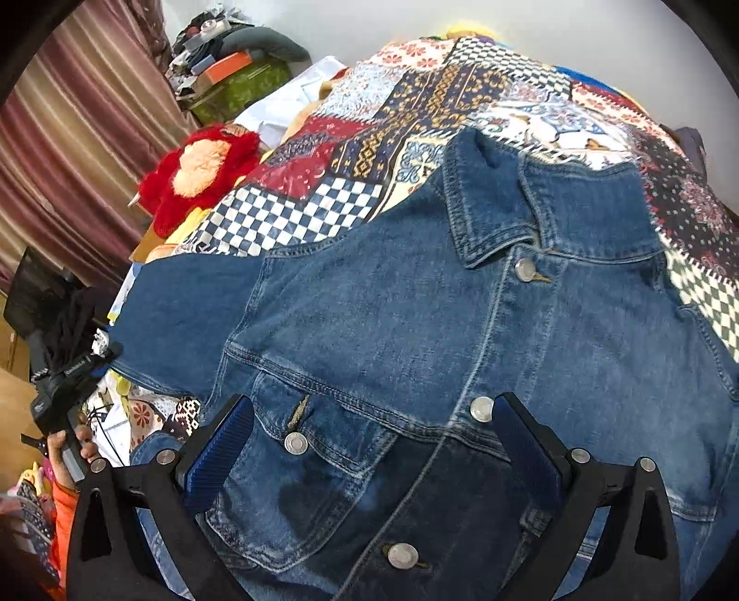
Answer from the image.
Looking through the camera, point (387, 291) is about 21.1 centimeters away.
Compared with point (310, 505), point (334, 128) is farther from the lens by 24.5 centimeters.
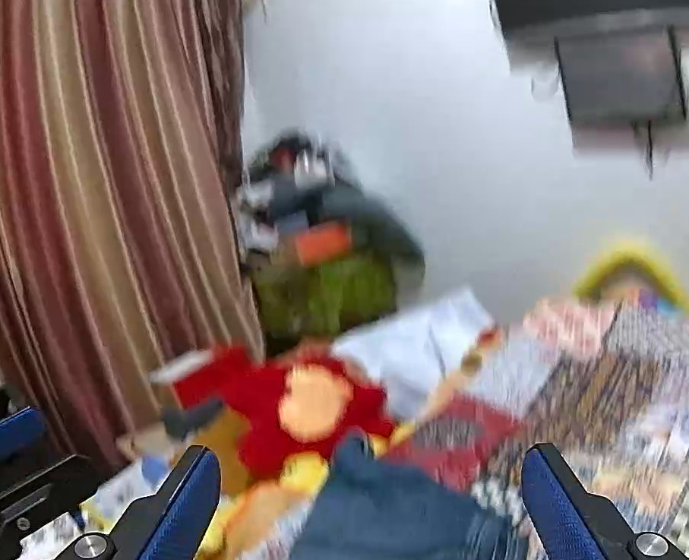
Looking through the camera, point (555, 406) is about 66.0 centimeters away.
